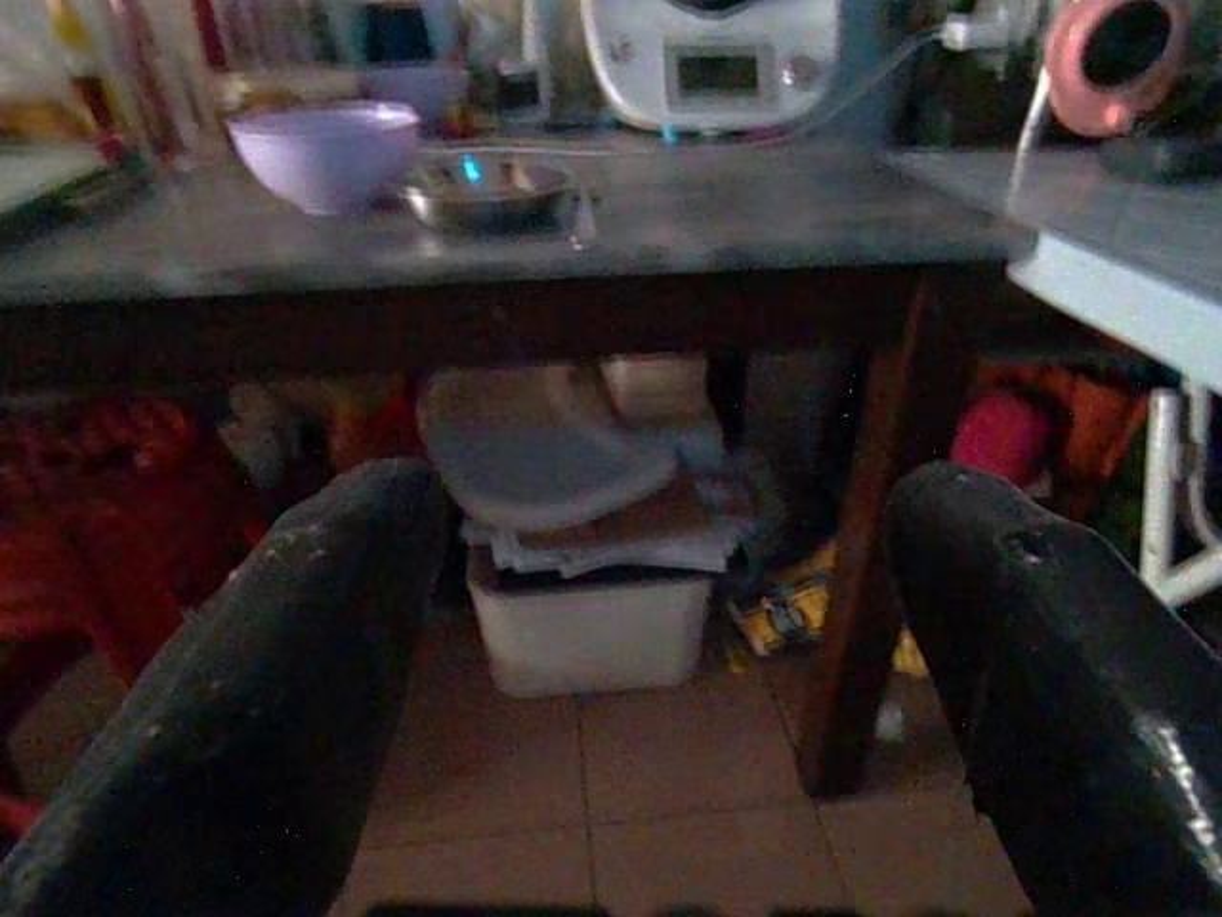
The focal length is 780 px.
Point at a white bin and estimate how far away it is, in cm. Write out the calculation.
Location: (608, 635)
Opposite edges: (480, 619), (700, 645)
Apparent span = √((700 - 480)² + (645 - 619)²) = 222 px
Actual span ≈ 28.5 cm
Distance = focal length · actual span / apparent span = 780 · 28.5 / 222 = 100.1 cm
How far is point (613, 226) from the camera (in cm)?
55.7
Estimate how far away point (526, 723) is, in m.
0.962
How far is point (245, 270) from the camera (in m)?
0.497
